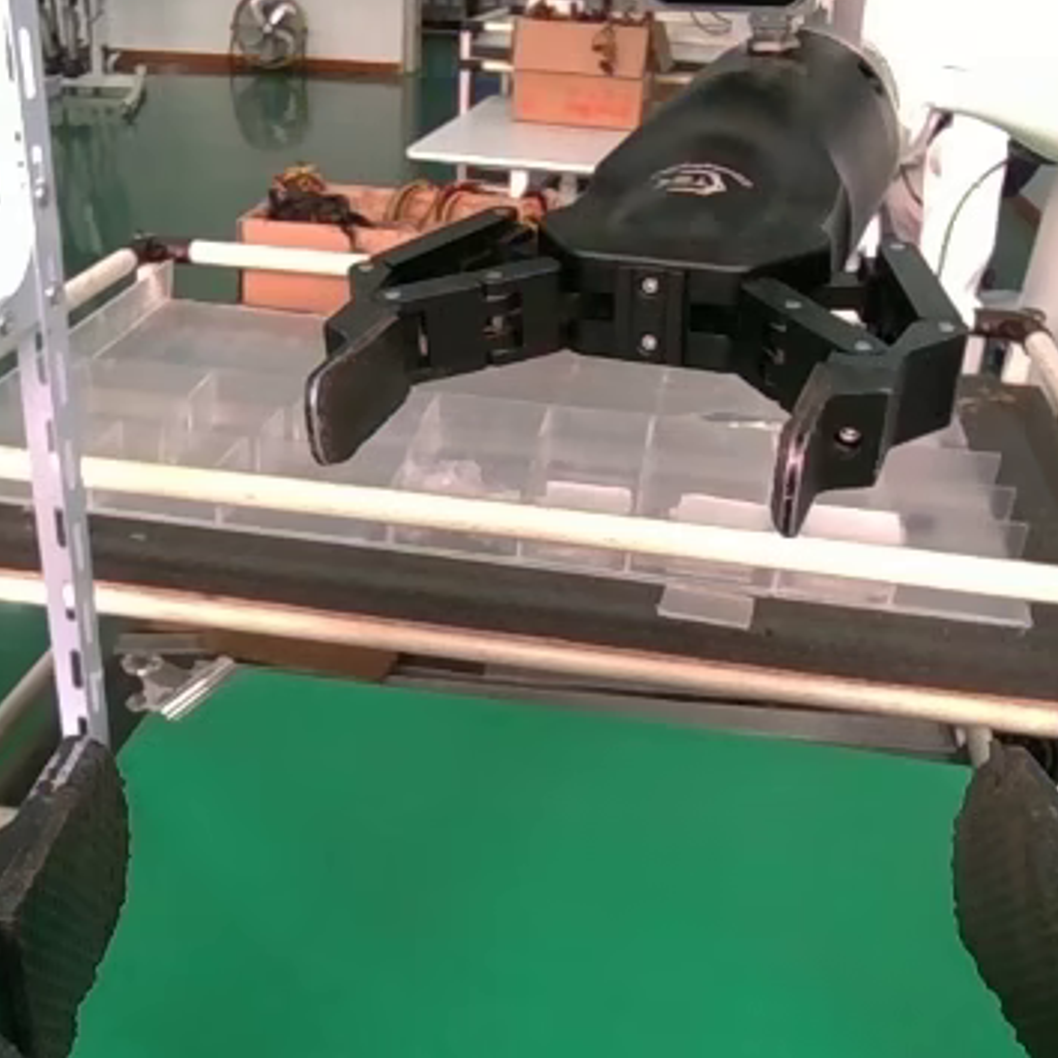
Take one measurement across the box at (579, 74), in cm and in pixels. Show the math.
Actual size ≈ 45.6 cm
Edges: (515, 74), (656, 74)
Size in pixels = 656 - 515 = 141 px
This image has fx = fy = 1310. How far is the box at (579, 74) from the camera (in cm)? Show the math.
Depth = focal length · actual size / size in pixels = 1310 · 45.6 / 141 = 423.7 cm
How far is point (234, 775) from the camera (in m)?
0.777
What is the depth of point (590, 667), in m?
1.042
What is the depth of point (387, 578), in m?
1.091
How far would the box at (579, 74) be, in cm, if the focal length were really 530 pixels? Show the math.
Depth = focal length · actual size / size in pixels = 530 · 45.6 / 141 = 171.4 cm
